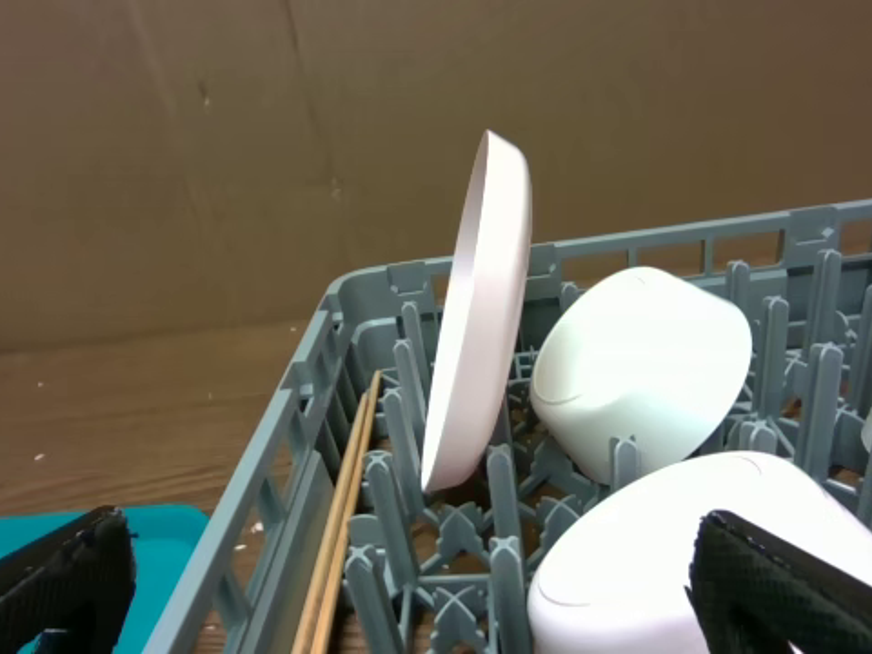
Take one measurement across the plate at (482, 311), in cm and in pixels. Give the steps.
Actual span ≈ 14.7 cm
Edges: (452, 485), (511, 145)
Span in the image = √((511 − 452)² + (485 − 145)²) = 345 px
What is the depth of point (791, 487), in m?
0.173
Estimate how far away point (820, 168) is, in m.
0.557
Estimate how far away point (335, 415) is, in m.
0.382
